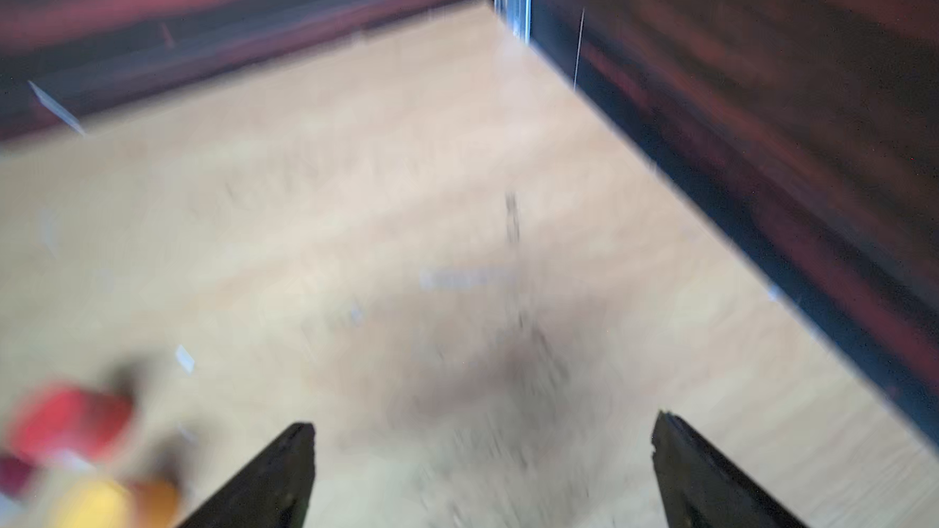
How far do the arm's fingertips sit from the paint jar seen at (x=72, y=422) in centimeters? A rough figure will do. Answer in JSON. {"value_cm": 22}
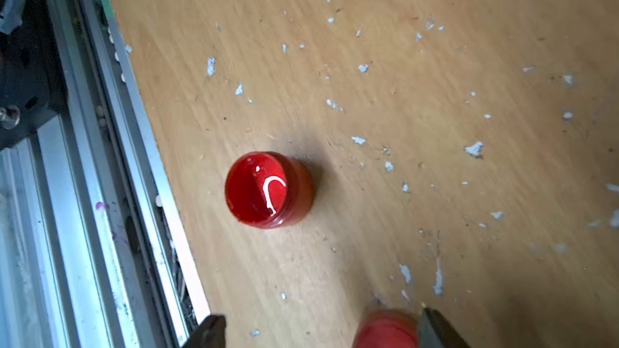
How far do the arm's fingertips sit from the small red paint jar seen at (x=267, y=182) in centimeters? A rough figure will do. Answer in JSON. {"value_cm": 7}
